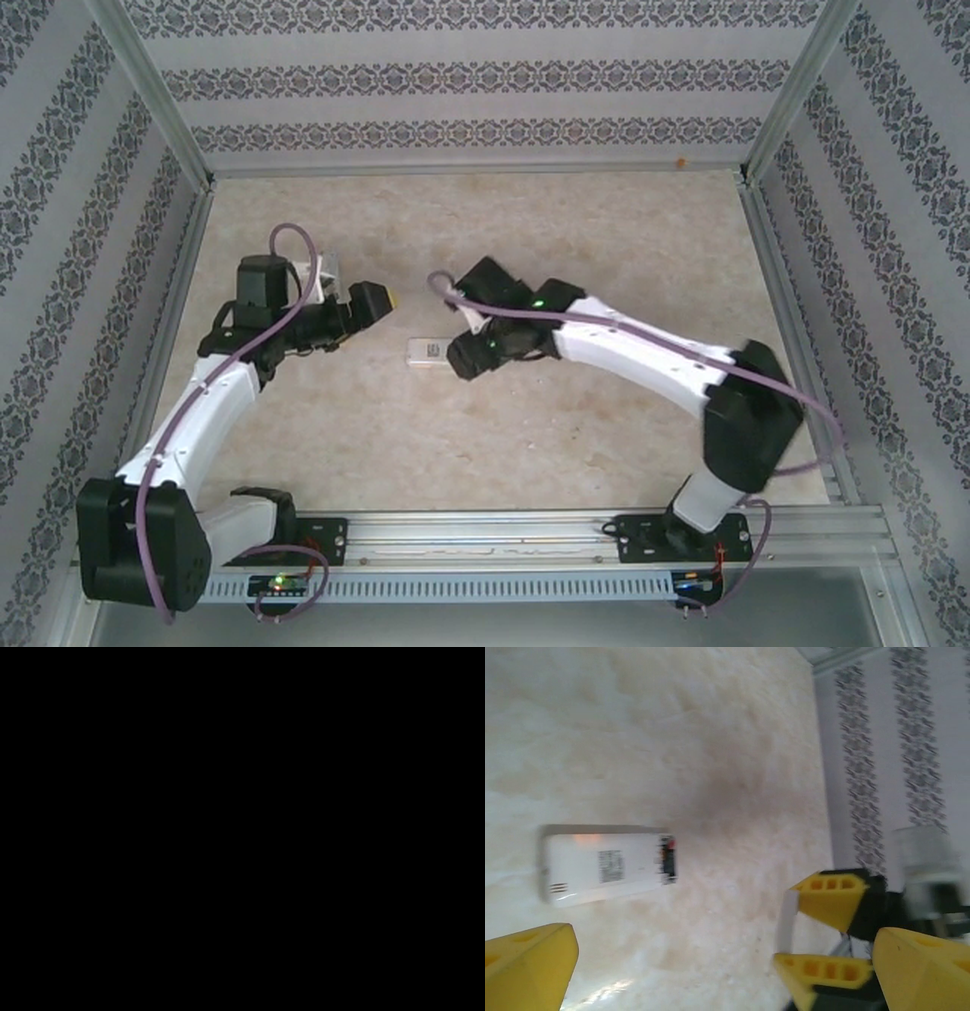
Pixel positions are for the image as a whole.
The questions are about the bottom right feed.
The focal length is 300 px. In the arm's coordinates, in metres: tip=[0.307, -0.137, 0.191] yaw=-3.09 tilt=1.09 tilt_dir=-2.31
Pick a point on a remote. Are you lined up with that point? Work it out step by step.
Remote: at (605, 865)
Going straight down, the gripper lands at: (510, 915)
Error right in the image ≈ 0.055 m
Error up in the image ≈ 0.037 m
Image right, in the arm's axes = (cos(yaw), sin(yaw)) = (cos(-3.09), sin(-3.09)) = (-0.999, -0.052)
Image up, in the arm's axes = (-sin(yaw), cos(yaw)) = (0.052, -0.999)
Move = error right * image right + error up * image up = 0.055 * (-0.999, -0.052) + 0.037 * (0.052, -0.999) = (-0.053, -0.040) m
Target = tip + move = (0.307, -0.137) + (-0.053, -0.040) = (0.254, -0.177) m
Distance to move = sqrt((-0.053)^2 + (-0.040)^2) = 0.066 m
Lined up (within 0.02 m)? 0.066 >= 0.02, so no
